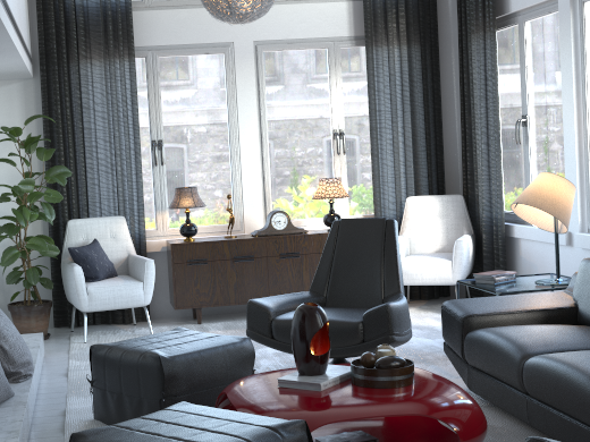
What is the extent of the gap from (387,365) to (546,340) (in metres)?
0.87

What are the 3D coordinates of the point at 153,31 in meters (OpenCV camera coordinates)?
(-1.07, -1.45, 7.57)

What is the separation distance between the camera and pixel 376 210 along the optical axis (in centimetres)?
787

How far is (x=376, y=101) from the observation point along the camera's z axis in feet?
25.7

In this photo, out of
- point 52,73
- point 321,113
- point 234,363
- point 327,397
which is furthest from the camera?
point 321,113

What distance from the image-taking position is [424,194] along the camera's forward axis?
793cm

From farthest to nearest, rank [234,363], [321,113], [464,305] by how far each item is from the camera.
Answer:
[321,113] → [464,305] → [234,363]

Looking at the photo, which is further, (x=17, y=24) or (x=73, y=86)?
(x=73, y=86)

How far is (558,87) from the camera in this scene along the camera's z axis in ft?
21.9

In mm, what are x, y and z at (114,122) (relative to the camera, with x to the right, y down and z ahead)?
(-1344, -730, 7378)

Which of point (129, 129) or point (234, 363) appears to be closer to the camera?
point (234, 363)

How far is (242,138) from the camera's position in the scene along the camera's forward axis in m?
7.76

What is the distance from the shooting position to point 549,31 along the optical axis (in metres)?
6.74

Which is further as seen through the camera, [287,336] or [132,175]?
[132,175]

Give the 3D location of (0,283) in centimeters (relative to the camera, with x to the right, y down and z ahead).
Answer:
(-222, 48, 743)

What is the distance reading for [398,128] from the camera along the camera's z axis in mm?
7916

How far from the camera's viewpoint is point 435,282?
729cm

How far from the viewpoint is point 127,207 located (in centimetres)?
750

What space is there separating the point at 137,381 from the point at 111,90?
11.5 feet

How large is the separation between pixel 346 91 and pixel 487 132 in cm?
118

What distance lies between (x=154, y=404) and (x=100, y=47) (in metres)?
3.77

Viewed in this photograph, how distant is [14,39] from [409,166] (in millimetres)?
3584

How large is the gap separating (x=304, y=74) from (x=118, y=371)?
3947mm
